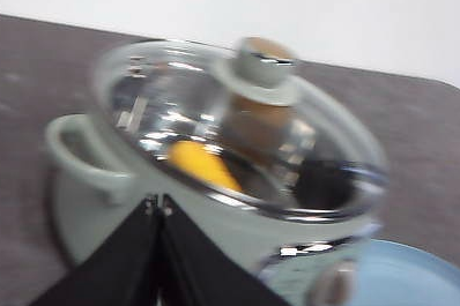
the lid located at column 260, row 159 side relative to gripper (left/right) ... Right
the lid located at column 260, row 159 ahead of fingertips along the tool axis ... 31.6 cm
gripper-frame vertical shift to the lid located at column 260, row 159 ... Down 14.2 cm
